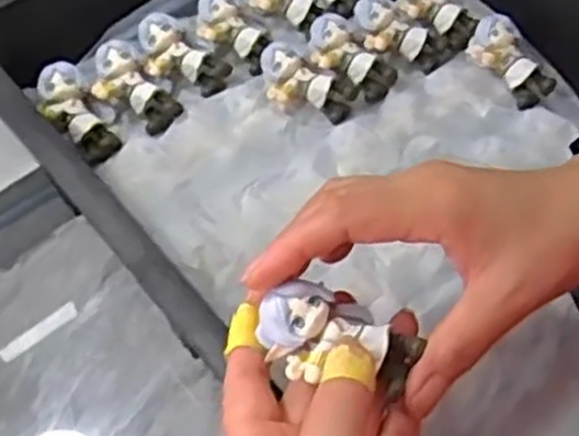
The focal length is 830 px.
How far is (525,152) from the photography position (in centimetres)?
47.7

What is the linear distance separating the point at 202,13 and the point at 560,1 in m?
0.229

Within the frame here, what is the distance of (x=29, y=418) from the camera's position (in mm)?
464

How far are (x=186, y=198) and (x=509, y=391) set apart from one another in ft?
0.709

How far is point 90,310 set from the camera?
0.496 metres

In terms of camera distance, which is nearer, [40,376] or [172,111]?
[40,376]

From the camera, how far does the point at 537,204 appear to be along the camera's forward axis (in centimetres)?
31.6

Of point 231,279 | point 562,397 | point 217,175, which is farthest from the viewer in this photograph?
point 217,175

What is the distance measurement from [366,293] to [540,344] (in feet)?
0.315

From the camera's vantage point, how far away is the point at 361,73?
1.722ft

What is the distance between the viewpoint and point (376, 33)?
0.536 metres

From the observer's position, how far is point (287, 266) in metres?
0.312

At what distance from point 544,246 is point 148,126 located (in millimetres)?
298

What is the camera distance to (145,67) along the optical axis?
0.544 m

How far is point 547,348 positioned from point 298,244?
0.163m

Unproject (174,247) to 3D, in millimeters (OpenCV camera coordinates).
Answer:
(-61, 16, 464)

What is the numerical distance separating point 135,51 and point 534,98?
25.0 cm

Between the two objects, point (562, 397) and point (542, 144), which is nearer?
point (562, 397)

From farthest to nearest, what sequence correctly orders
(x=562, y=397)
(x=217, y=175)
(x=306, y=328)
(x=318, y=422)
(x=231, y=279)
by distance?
(x=217, y=175) > (x=231, y=279) > (x=562, y=397) > (x=306, y=328) > (x=318, y=422)

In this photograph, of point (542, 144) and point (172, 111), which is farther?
point (172, 111)

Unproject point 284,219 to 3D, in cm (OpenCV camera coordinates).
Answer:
(-0.2, 0.1, 47.8)

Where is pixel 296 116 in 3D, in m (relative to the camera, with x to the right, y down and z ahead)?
(0.005, -0.063, 0.528)

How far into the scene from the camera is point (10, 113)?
465 mm
